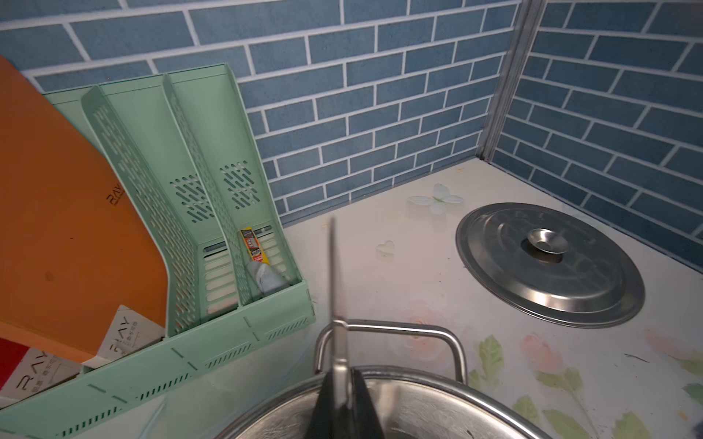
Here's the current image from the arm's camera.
Query: Give me the depth of point x=624, y=366. In m, please. A rough figure will do.
Result: 0.30 metres
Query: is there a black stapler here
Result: no
Query: Work out which of point x=572, y=48 and point x=81, y=18 is closer to the camera.
Result: point x=81, y=18
Query: Locate a pot and estimate the distance from the camera (m).
Result: x=437, y=410, 0.15 metres
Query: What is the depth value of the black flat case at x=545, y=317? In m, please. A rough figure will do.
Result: black flat case not found
